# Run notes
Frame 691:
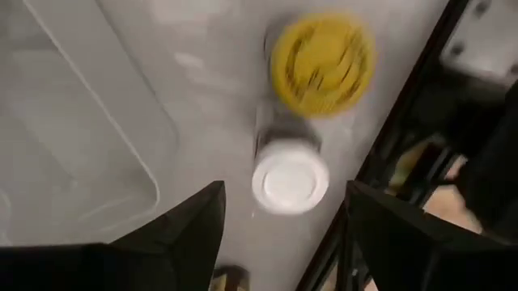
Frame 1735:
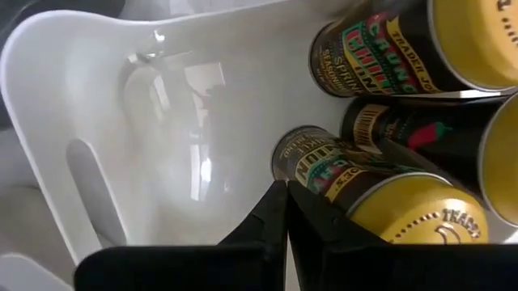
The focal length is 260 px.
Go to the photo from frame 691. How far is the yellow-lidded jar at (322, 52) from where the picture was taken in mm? Approximately 120 mm.
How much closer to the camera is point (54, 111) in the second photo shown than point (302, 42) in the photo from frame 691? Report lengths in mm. 25 mm.
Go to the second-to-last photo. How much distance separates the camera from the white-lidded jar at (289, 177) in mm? Approximately 149 mm.
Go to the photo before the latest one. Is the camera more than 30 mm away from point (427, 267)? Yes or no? Yes.
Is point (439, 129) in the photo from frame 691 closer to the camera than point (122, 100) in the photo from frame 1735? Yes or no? No.
